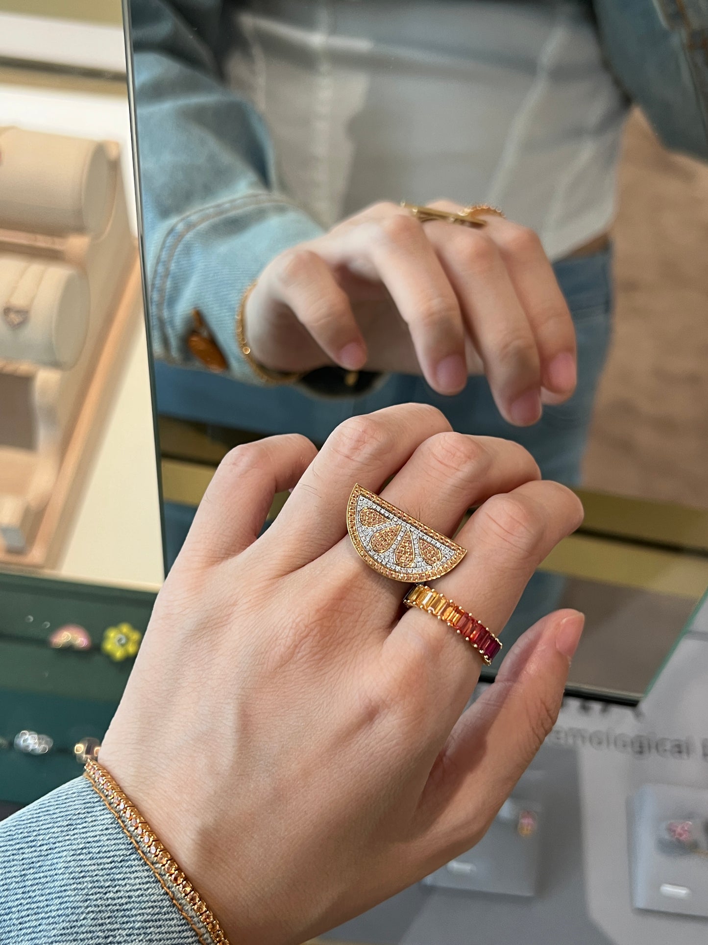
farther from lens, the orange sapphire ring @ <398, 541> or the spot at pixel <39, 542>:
the spot at pixel <39, 542>
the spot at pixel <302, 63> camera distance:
24 centimetres
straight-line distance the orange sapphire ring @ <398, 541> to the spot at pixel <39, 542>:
14 centimetres
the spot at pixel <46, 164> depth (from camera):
23 centimetres
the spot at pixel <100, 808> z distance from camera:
21 centimetres
